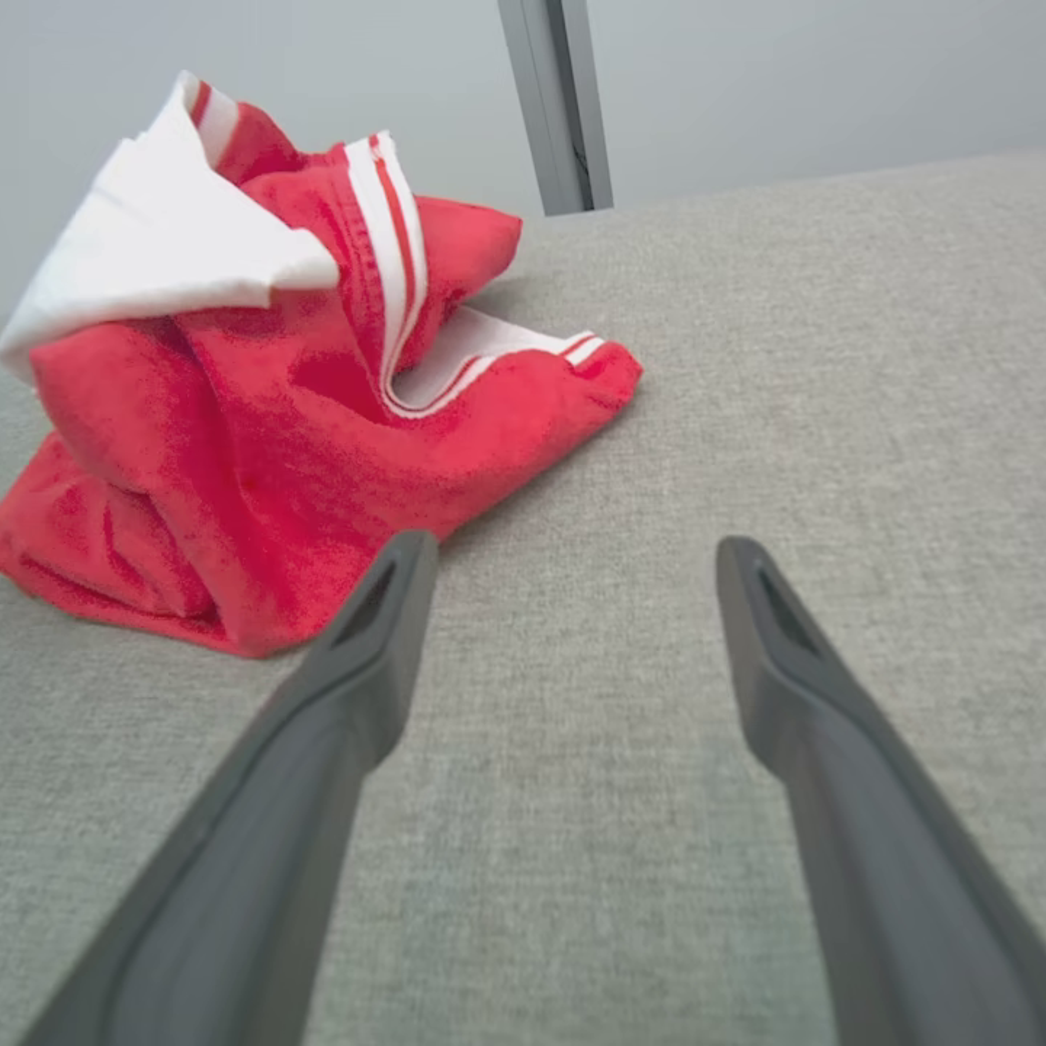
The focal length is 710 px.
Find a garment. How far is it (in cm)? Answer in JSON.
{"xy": [299, 411], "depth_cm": 15.7}
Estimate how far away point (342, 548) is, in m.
0.17
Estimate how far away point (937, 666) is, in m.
0.14
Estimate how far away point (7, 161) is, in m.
0.64
